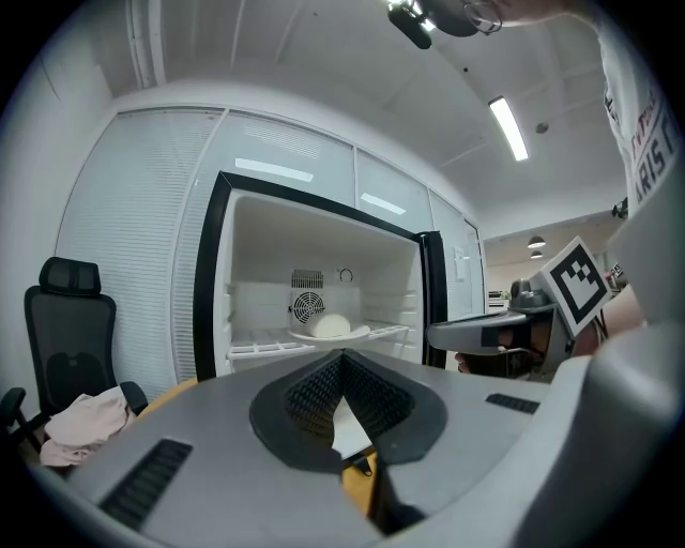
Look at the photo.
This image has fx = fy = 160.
**Question:** distance from camera to the plate? Use a full sentence.
**Answer:** In camera coordinates, the plate has a depth of 0.279 meters.

